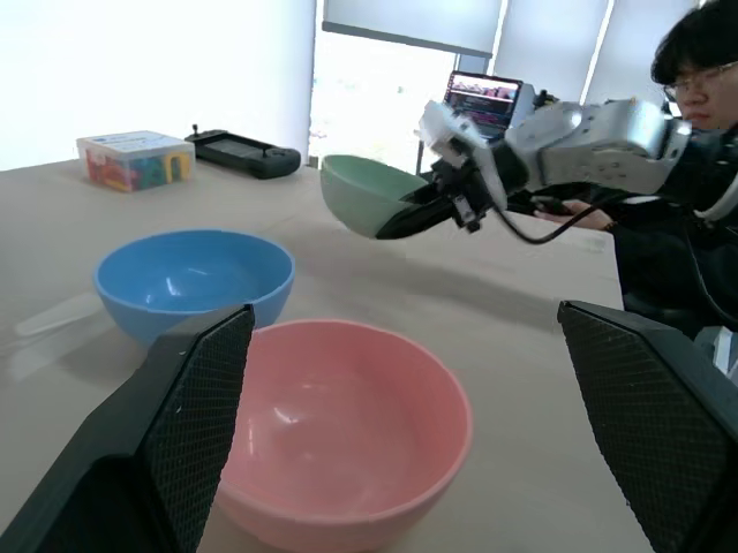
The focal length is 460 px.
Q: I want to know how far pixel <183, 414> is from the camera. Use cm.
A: Somewhere near 6.6 cm.
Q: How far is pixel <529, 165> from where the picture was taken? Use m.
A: About 0.385 m.
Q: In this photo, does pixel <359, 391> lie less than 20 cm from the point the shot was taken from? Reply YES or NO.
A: NO
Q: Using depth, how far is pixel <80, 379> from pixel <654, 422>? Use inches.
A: Roughly 12.8 in in a straight line.
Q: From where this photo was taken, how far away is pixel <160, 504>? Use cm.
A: It's 6.0 cm away.
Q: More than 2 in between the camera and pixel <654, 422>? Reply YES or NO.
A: YES
